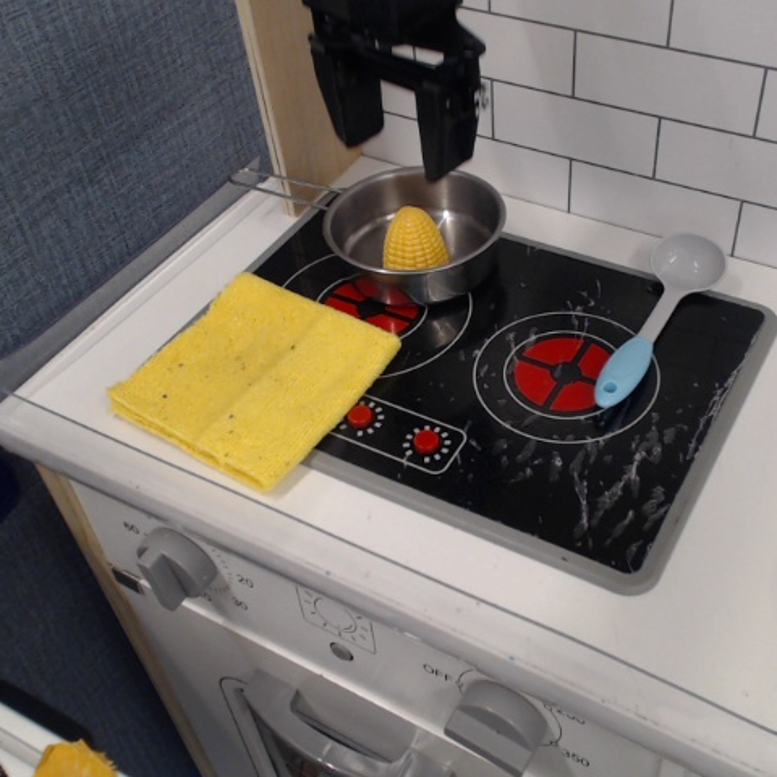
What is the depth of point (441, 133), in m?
0.43
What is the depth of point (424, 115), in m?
0.43
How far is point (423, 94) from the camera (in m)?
0.42
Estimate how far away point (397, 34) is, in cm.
42.0
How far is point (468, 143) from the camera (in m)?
0.46
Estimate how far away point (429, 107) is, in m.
0.42
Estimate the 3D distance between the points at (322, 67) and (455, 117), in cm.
7.3
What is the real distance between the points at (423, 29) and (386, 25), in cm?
1.6
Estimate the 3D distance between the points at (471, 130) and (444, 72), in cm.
3.7
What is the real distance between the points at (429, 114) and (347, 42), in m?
0.07
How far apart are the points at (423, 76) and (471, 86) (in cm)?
2.5
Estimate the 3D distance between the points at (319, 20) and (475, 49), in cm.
9.5
